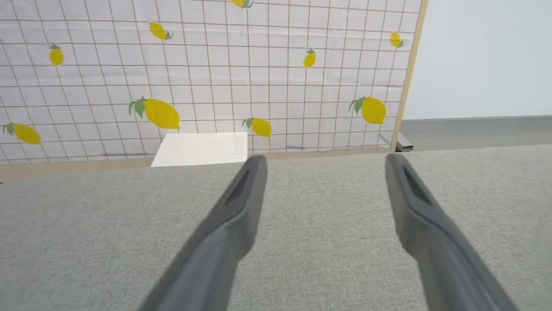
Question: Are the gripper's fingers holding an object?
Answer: No, nothing.

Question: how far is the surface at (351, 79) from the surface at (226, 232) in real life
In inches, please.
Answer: 32.1 inches.

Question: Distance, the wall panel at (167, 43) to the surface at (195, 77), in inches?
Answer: 4.0 inches.

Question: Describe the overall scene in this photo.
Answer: Two dark grey gripper fingers reach over a mostly empty, speckled grey surface. Behind it stands a white panel with a grid and yellow lemons with green leaves, with a flat white piece in front of its base. A plain pale wall is visible to the right.

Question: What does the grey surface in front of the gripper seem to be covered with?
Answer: Woven fabric or felt

